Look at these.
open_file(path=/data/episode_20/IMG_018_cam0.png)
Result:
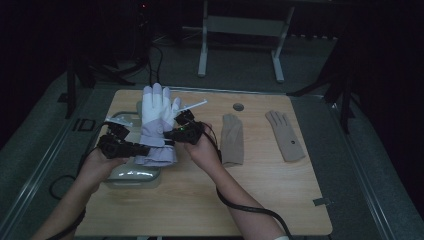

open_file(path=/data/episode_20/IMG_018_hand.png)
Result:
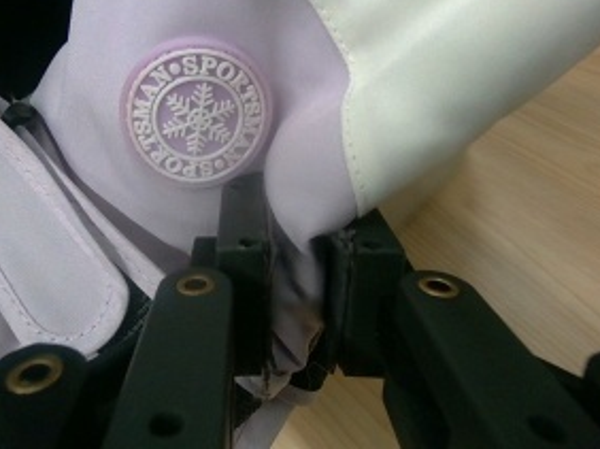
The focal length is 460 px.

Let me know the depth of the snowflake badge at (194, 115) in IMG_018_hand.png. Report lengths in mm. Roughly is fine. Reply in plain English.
The depth is 91 millimeters.

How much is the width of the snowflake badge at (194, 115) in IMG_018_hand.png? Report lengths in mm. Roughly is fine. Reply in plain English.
Approximately 28 millimeters.

